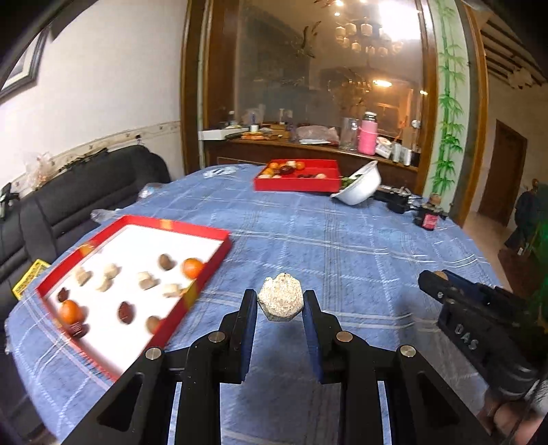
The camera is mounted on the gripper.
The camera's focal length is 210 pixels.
Does the blue checked tablecloth seen at (342,246) lie farther from the camera than the tilted white bowl seen at (362,187)?
Answer: no
How far away does point (371,84) sit from the point where this was shot? Tell me briefly.
Answer: About 69.0 cm from the camera.
In three-dimensional space, how far apart are the blue checked tablecloth seen at (342,246) and the tilted white bowl seen at (362,187)? Tell me briefly.
Answer: Around 17.6 cm, point to point.
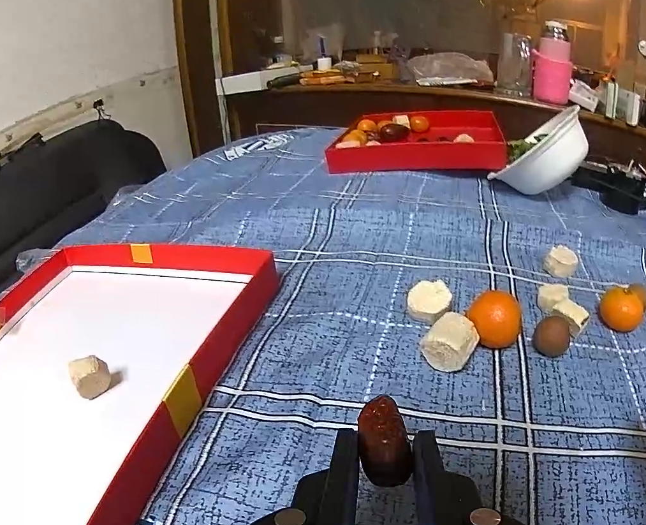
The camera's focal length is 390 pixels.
Does the dark red date seen at (383,449) lie farther from the camera than the pale chunk seen at (88,377)?
Answer: no
How far away does the red tray seen at (222,337) sit from the point where this was shot? Tell me briefly.
Answer: About 21.1 cm from the camera.
In three-dimensional space, how far apart are point (132,438) and point (335,160)? Tell me briefly.
Answer: Around 41.5 cm, point to point.
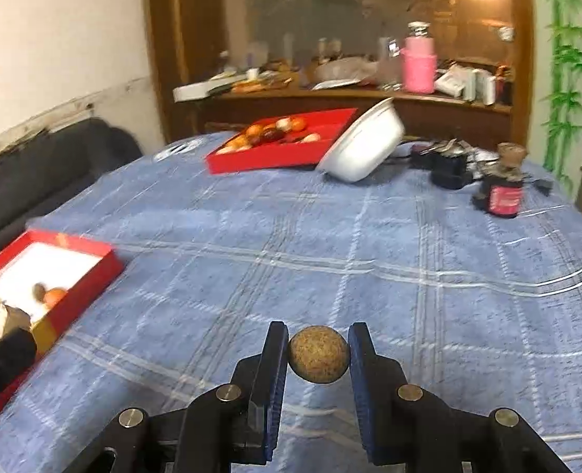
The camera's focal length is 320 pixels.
Does the brown speckled ball seen at (318,353) lie farther from the camera than point (116,122)?
Answer: no
How far away does point (460,258) sit from the point where this was shot? Tell me briefly.
Answer: About 27.3 cm from the camera.
In three-dimensional space, how far apart are point (186,243) and the brown speckled ball seen at (318,353)? Tell me briefly.
Answer: Around 28.5 cm, point to point.
